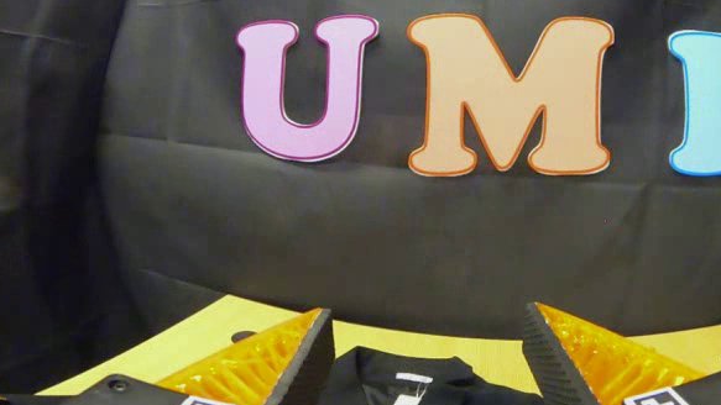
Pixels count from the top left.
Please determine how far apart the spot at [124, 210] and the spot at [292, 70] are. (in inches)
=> About 24.5 inches.
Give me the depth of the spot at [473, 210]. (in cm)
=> About 67.7 centimeters.
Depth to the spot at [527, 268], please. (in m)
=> About 0.669 meters.
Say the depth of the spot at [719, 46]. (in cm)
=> About 47.0 centimeters.
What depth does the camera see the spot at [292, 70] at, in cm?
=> About 73.4 centimeters.
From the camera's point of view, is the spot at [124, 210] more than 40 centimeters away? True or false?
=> True.
